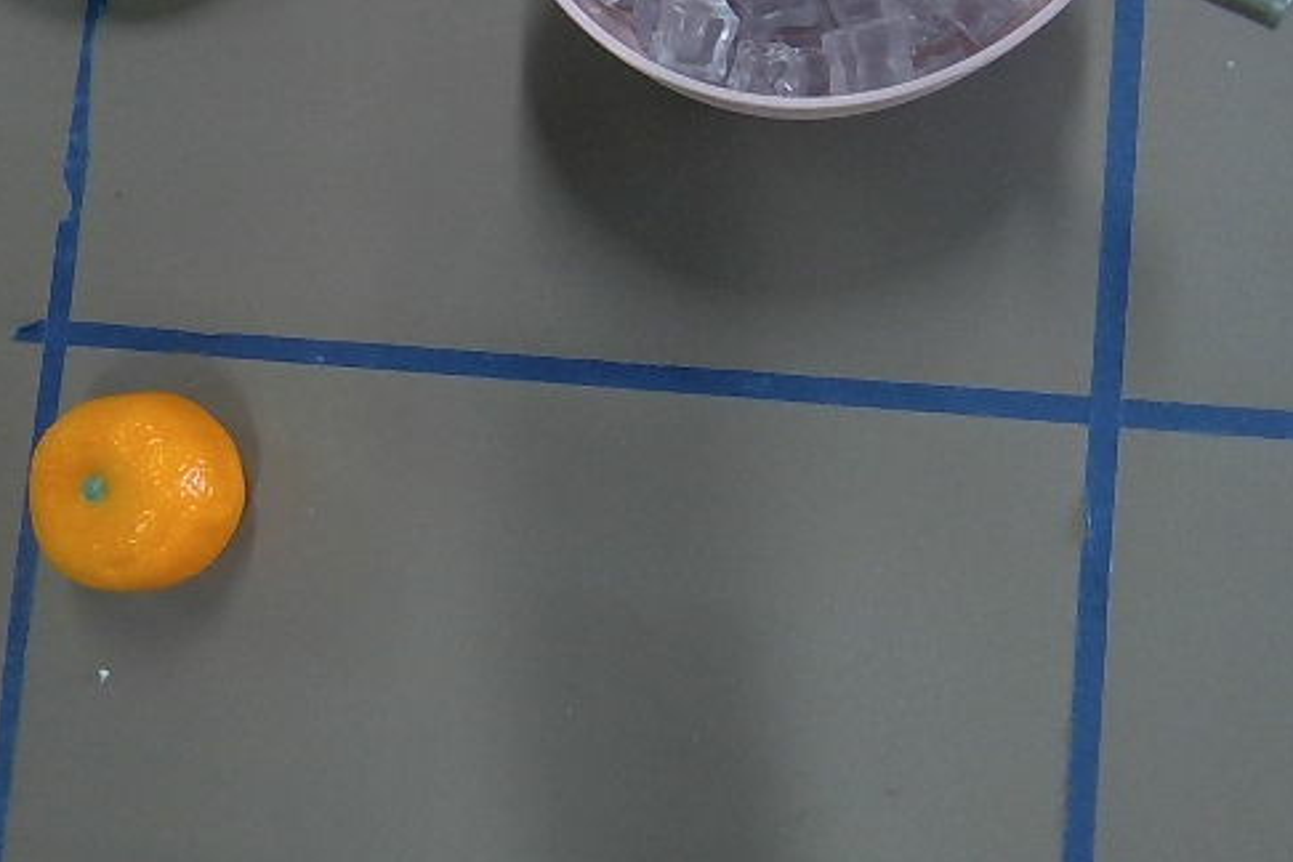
Based on the image, is the orange located at (137, 485) less than 97 mm across?
Answer: Yes.
Which lateral direction should the orange located at (137, 485) be displaced in so that it is horizontally centred in the frame, the camera remaining stationary?
Answer: Right.
